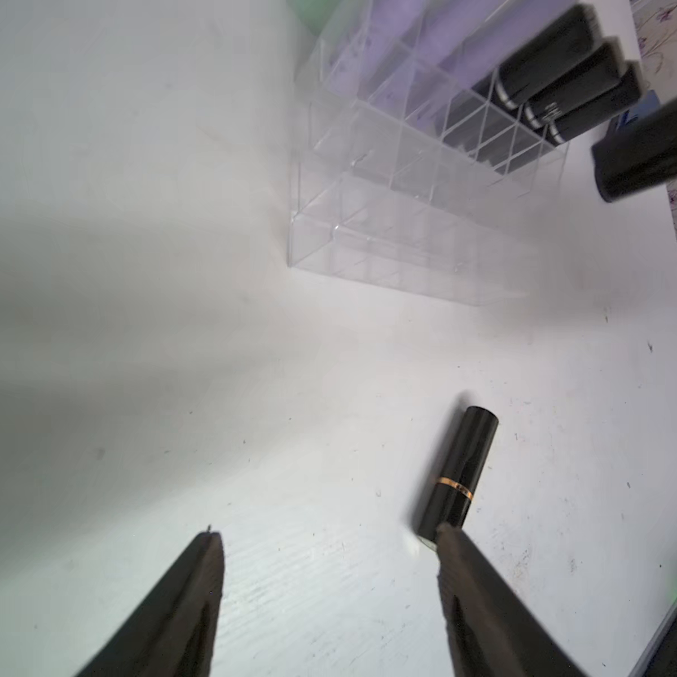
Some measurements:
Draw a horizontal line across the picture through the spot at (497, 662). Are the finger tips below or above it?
Above
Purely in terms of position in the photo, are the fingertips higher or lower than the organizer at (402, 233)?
Lower
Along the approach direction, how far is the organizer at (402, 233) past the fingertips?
Around 159 mm
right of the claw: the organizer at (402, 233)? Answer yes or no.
Yes
